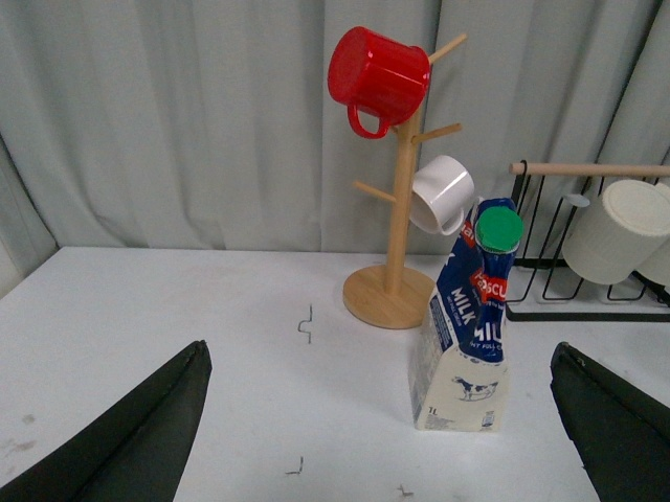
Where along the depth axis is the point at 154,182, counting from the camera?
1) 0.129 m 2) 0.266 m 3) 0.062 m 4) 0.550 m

4

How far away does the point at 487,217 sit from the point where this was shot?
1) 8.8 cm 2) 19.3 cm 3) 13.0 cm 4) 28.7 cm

4

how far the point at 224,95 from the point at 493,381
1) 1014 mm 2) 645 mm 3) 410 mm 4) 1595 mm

3

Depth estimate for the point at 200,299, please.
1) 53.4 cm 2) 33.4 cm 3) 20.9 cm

1

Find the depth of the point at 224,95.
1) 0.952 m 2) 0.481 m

2

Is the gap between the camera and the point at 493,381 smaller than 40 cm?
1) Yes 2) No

1

